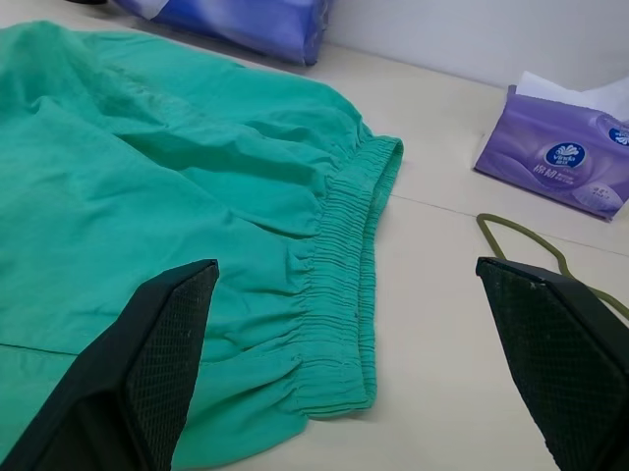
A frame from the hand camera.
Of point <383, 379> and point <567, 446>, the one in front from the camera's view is point <567, 446>.
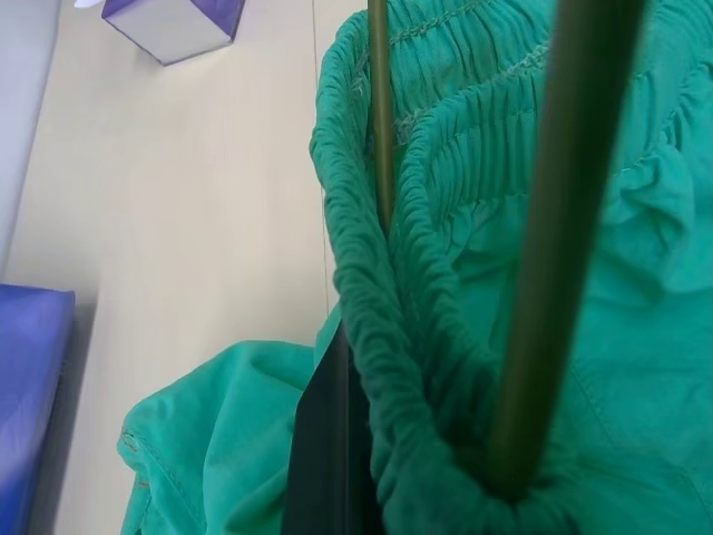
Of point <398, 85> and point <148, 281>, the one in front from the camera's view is point <398, 85>.
